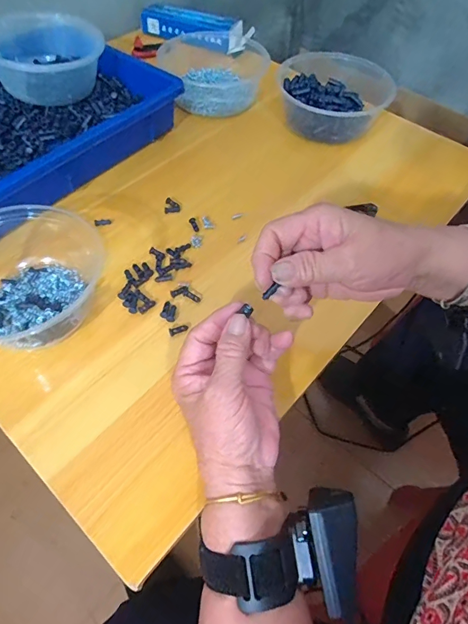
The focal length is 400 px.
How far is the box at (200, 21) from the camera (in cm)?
63.7
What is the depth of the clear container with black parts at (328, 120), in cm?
50.6
